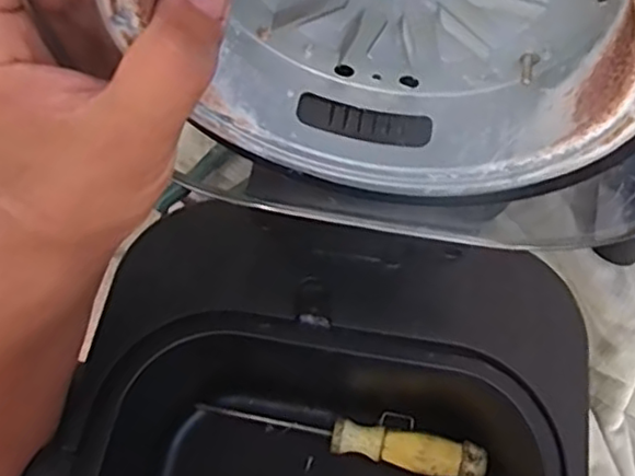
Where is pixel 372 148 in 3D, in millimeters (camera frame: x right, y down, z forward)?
(25, -40, 310)

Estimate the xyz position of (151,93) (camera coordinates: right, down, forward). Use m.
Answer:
(-0.056, -0.049, 0.240)

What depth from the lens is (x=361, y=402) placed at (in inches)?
18.92

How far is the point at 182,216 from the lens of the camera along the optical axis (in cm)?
42.9

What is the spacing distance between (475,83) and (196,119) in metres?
0.119

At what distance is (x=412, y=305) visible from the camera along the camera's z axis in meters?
0.405

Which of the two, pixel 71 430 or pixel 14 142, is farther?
pixel 71 430

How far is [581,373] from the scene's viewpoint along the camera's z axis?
386mm

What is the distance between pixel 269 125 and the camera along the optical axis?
29.8 cm

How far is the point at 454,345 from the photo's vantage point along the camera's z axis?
0.396 m

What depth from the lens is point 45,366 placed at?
0.326 m

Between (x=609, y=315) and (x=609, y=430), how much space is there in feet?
0.278

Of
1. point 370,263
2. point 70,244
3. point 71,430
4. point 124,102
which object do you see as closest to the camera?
point 124,102

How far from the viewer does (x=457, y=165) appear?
0.295m

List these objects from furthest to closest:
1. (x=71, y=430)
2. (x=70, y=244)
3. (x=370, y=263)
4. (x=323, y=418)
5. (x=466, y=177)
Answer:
1. (x=323, y=418)
2. (x=370, y=263)
3. (x=71, y=430)
4. (x=466, y=177)
5. (x=70, y=244)

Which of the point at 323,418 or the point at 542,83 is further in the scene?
the point at 323,418

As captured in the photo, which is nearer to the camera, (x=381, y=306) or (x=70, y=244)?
(x=70, y=244)

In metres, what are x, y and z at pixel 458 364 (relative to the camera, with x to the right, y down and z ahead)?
(0.080, 0.072, 0.392)

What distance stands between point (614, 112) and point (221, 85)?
150 millimetres

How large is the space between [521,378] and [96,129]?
0.266 m

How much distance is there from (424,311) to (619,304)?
0.192 m

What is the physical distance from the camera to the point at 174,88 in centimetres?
24.1

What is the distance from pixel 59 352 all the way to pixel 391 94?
194 millimetres
